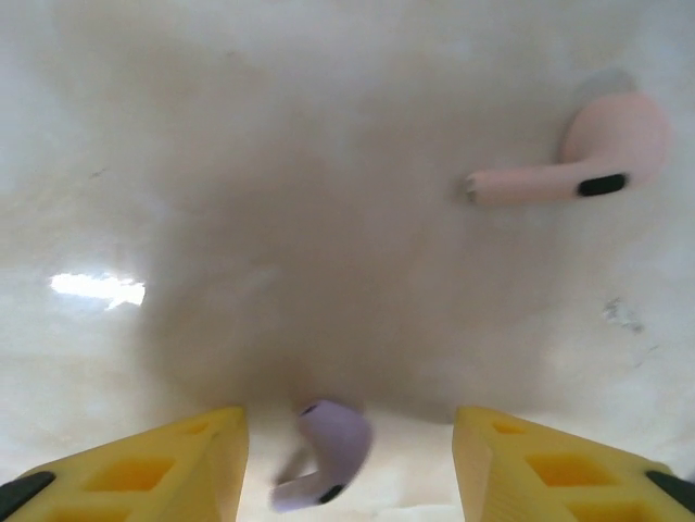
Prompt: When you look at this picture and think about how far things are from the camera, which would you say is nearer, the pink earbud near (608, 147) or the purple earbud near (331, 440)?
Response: the pink earbud

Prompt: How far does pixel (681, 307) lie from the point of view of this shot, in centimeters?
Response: approx. 9.3 cm

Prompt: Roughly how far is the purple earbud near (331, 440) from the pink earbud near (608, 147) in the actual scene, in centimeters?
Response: approx. 7.5 cm

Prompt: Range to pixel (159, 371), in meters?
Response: approx. 0.086 m

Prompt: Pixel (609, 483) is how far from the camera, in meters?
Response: approx. 0.062 m

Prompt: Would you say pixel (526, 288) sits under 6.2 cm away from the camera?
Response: no

